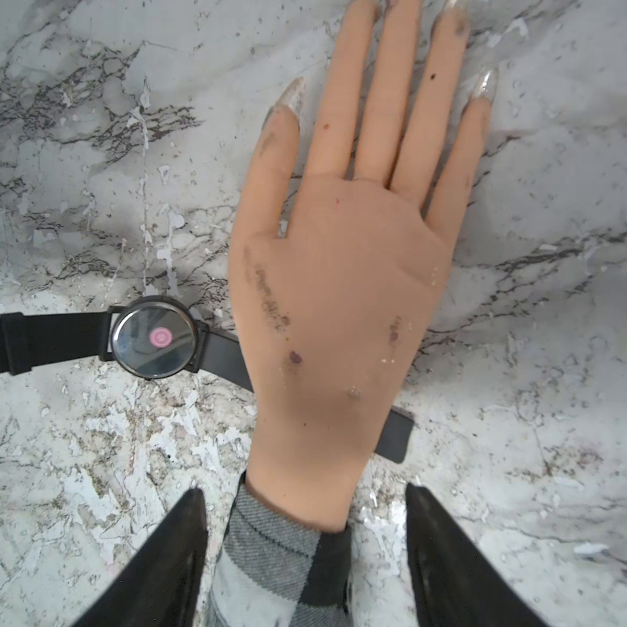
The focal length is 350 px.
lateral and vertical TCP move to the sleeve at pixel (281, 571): left by 0 in; down by 2 in
